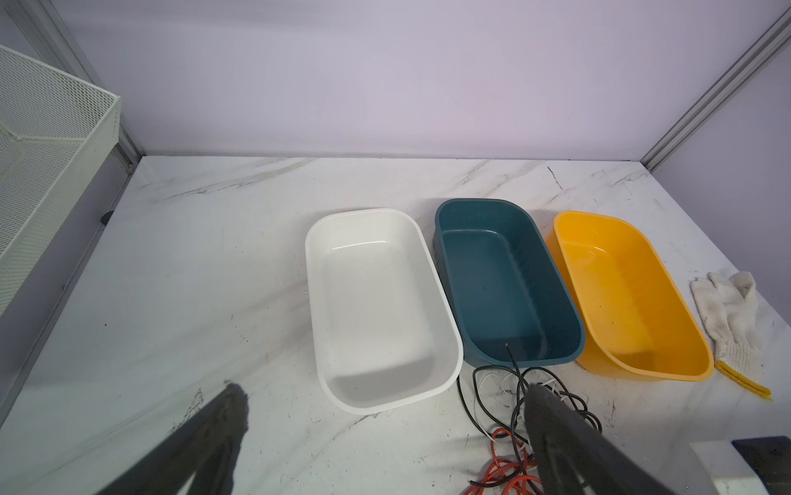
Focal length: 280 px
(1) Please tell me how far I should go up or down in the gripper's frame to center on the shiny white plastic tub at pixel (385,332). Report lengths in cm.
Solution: It's 18.2 centimetres down.
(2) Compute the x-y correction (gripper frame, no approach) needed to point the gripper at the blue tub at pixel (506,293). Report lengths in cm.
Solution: Go 19.0 centimetres right and 17.3 centimetres down.
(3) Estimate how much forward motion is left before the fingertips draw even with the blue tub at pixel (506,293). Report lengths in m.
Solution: 0.294 metres along the approach axis.
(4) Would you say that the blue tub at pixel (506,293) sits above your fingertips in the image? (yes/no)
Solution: Yes.
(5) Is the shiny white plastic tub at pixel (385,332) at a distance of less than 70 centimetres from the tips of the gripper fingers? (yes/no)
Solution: yes
